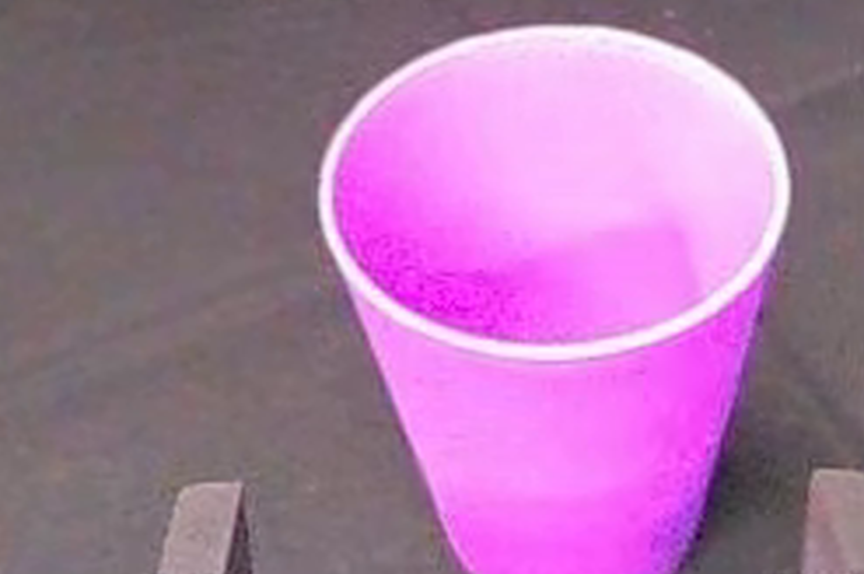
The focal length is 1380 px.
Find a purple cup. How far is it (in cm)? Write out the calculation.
Location: (554, 204)
Endpoints: (453, 549), (601, 31)
Span in pixels = sqrt((601 - 453)^2 + (549 - 31)^2) = 539 px
Actual span ≈ 8.8 cm
Distance = focal length * actual span / span in pixels = 1380 * 8.8 / 539 = 22.5 cm
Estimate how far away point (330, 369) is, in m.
0.272
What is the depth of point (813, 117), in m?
0.312
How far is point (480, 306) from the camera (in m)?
0.240
